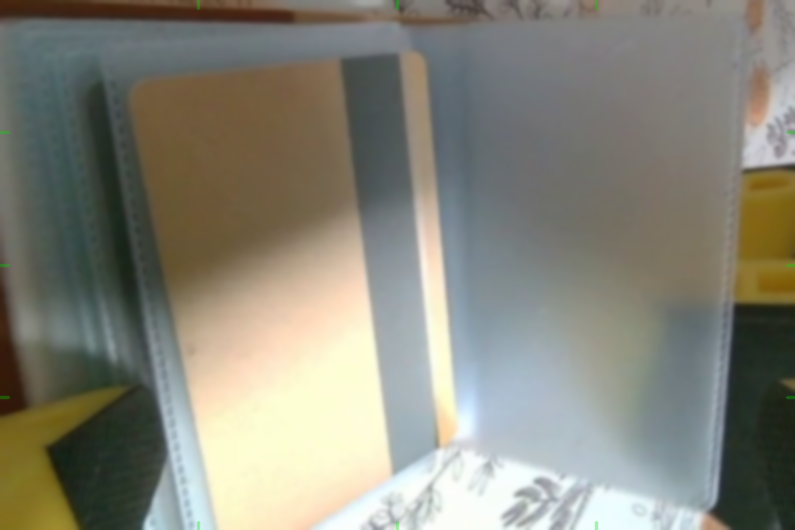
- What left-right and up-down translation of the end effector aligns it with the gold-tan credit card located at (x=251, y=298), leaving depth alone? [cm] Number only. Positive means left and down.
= 3.1, -1.7
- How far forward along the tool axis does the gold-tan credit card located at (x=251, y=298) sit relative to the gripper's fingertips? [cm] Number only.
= 0.5
